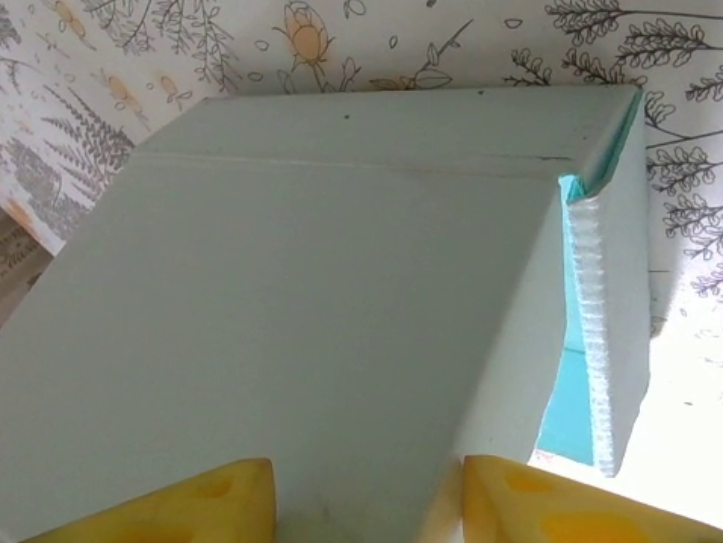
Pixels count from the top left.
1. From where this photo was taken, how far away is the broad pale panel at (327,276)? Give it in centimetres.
Somewhere near 12 centimetres.
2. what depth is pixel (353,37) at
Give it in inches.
Depth: 7 inches.
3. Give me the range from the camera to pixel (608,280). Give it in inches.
Approximately 5 inches.
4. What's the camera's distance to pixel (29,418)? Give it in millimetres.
Its depth is about 132 millimetres.
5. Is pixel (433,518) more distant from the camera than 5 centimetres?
yes
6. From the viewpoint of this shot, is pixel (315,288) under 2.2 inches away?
no
